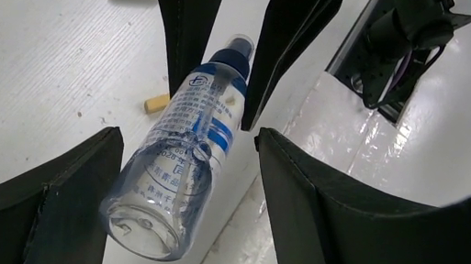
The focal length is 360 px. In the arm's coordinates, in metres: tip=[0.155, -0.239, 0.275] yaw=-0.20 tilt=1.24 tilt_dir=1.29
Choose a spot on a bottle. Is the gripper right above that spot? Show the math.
Bottle: at (152, 207)
Spot straight below the gripper: (189, 134)
Offset right in the image ≈ -0.016 m
Offset up in the image ≈ -0.030 m
Image right, in the arm's axes = (cos(yaw), sin(yaw)) = (cos(-0.20), sin(-0.20)) = (0.980, -0.199)
Image up, in the arm's axes = (-sin(yaw), cos(yaw)) = (0.199, 0.980)
Move = offset right × image right + offset up × image up = -0.016 × (0.980, -0.199) + (-0.030) × (0.199, 0.980) = (-0.022, -0.026) m
Goal = tip + move = (0.155, -0.239) + (-0.022, -0.026) = (0.133, -0.265) m
Distance to move = √((-0.022)² + (-0.026)²) = 0.034 m
Lined up (within 0.02 m)? 0.034 ≥ 0.02, so no
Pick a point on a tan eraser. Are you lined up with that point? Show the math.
Tan eraser: at (157, 104)
Spot straight below the gripper: (189, 134)
Offset right in the image ≈ 0.009 m, after correcting for the viewing angle (in raw pixels, the point is left of the landing spot)
Offset up in the image ≈ 0.092 m
Image right, in the arm's axes = (cos(yaw), sin(yaw)) = (cos(-0.20), sin(-0.20)) = (0.980, -0.199)
Image up, in the arm's axes = (-sin(yaw), cos(yaw)) = (0.199, 0.980)
Move = offset right × image right + offset up × image up = 0.009 × (0.980, -0.199) + 0.092 × (0.199, 0.980) = (0.027, 0.088) m
Goal = tip + move = (0.155, -0.239) + (0.027, 0.088) = (0.182, -0.151) m
Distance to move = √(0.027² + 0.088²) = 0.092 m
Lined up (within 0.02 m)? 0.092 ≥ 0.02, so no
